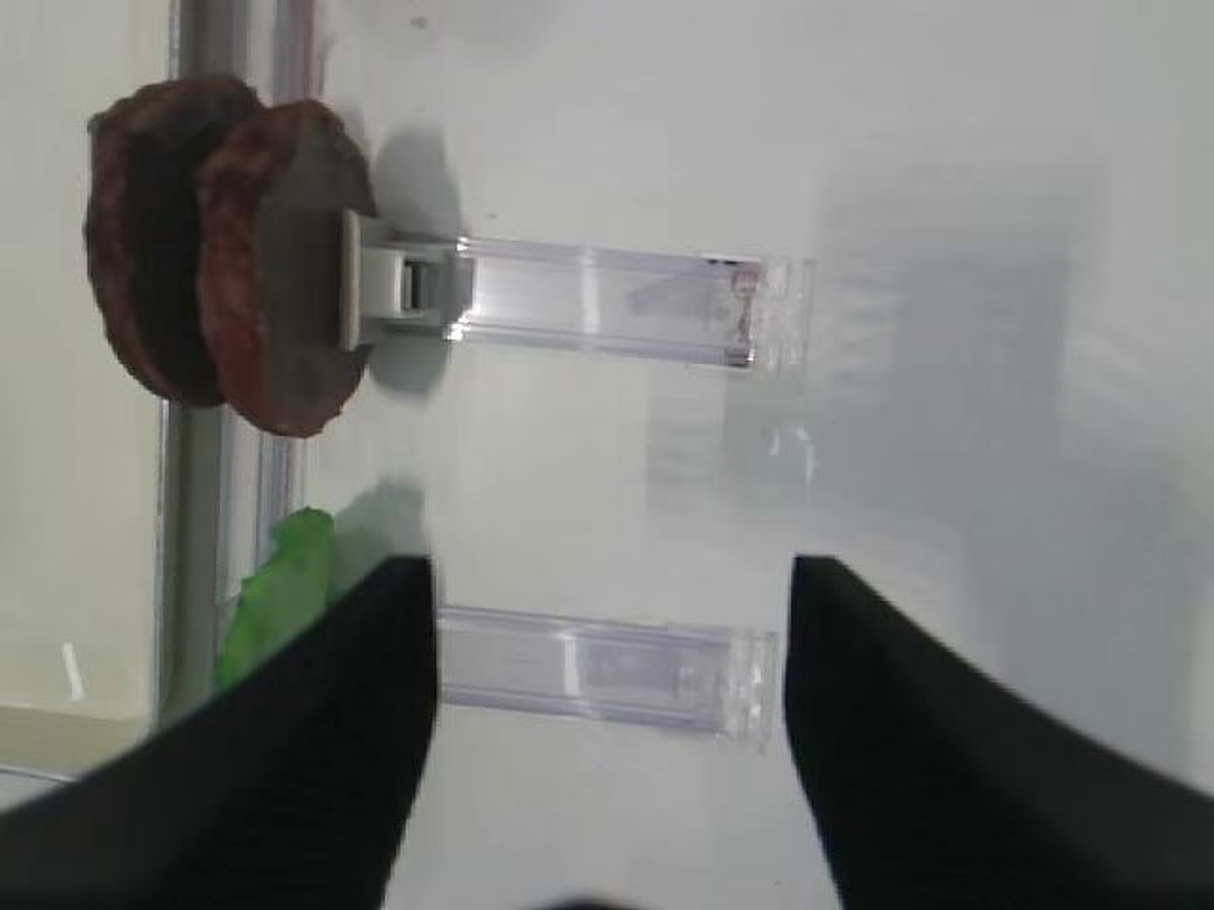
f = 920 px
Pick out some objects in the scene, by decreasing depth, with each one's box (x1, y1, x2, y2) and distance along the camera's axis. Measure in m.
1. white plastic tray: [0, 0, 171, 774]; 0.325 m
2. clear plastic holder: [438, 607, 778, 749]; 0.315 m
3. clear plastic holder: [341, 212, 810, 370]; 0.299 m
4. white plastic tray: [258, 0, 1214, 910]; 0.289 m
5. green lettuce leaf: [214, 508, 336, 690]; 0.257 m
6. brown meat patty: [197, 100, 376, 438]; 0.220 m
7. brown meat patty: [83, 76, 262, 406]; 0.219 m

